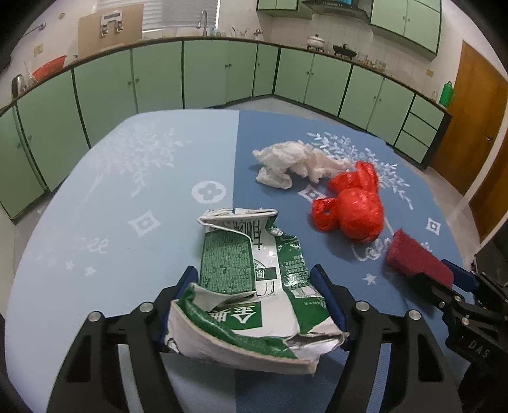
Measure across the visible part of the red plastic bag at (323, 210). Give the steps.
Actual size ≈ 2.9 cm
Edge pixels: (322, 198), (326, 231)
Apparent size = √((326 − 322)² + (231 − 198)²) = 33 px
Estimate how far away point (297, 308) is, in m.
0.078
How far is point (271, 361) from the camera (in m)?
0.051
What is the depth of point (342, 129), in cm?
34.8
